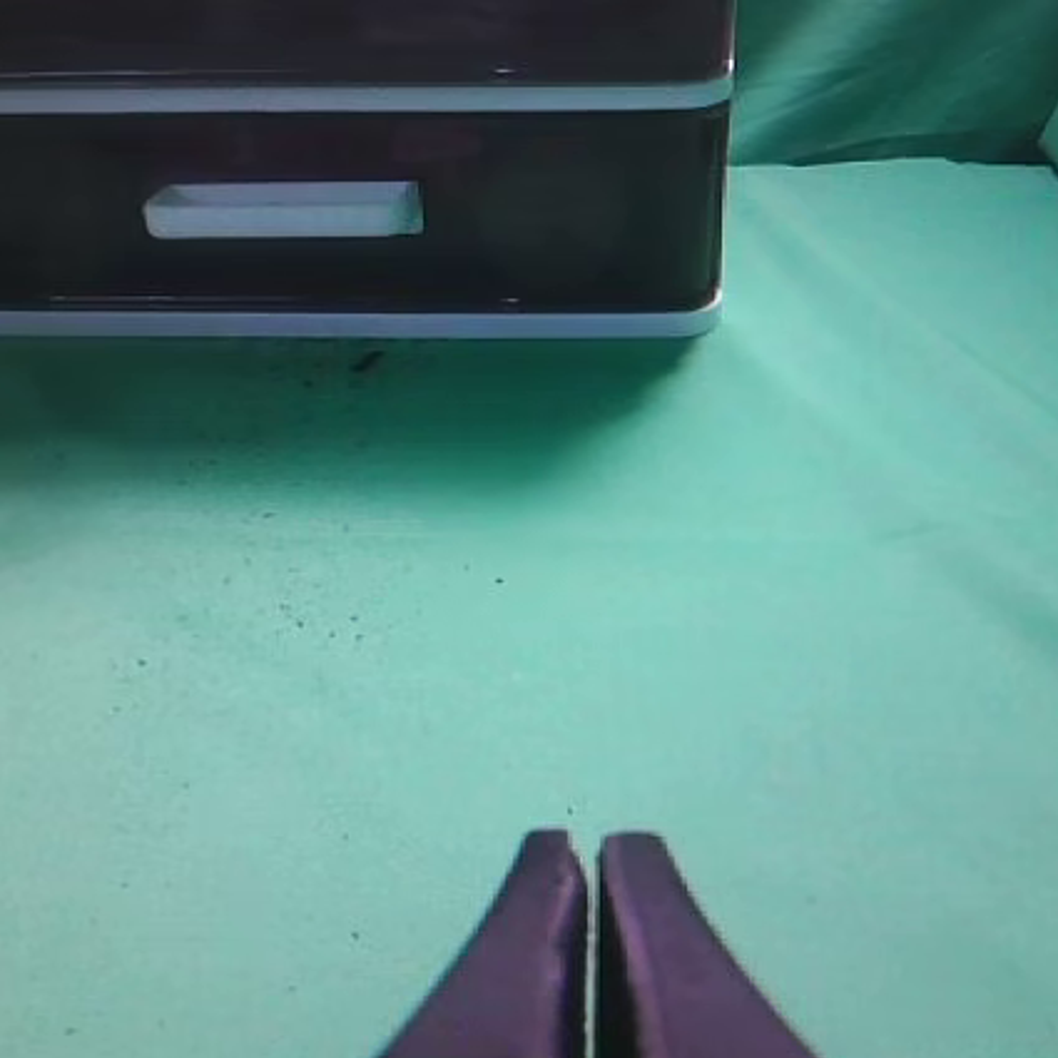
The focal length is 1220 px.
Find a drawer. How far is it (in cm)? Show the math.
Pixel: (563, 212)
Opposite edges: (311, 116), (314, 311)
Apparent size = sqrt((314 - 311)**2 + (311 - 116)**2) = 195 px
Actual size ~ 7.7 cm
Distance from the camera = focal length * actual size / apparent size = 1220 * 7.7 / 195 = 48.2 cm
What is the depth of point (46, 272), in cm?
50.8
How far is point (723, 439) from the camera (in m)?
0.438
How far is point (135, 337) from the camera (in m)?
0.515
